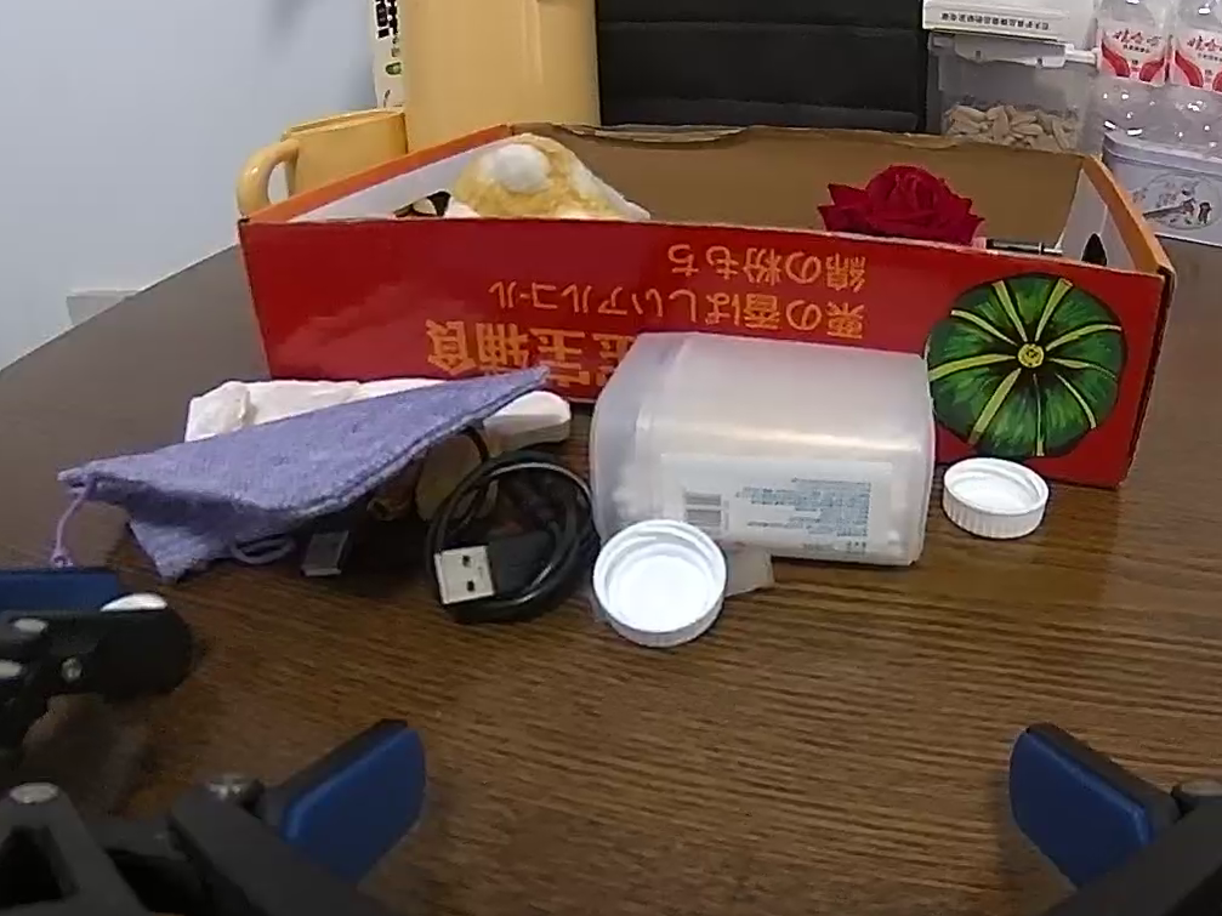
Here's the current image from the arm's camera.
[request] For the longest reach from an image edge to the red rose located at [903, 202], should the arm enter from the left or right edge?
[reply] Left
[request] Which side should I shove the box located at [1038, 350] from, right or left, so it slides out of the frame across the closer side edge?
[reply] Left
